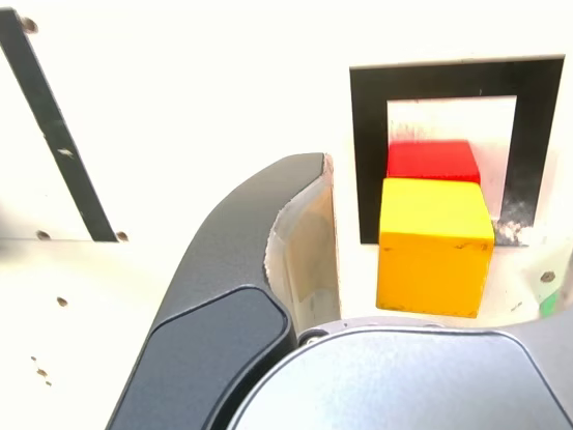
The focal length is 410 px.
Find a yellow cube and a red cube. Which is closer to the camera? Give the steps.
Yellow cube: at (436, 228), depth: about 14.7 cm
Red cube: at (422, 159), depth: about 19.3 cm
Comparison: 14.7 < 19.3
Closer to the camera: yellow cube
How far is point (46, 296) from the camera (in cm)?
32.4
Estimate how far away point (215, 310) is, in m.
0.07
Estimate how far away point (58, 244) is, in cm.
29.1
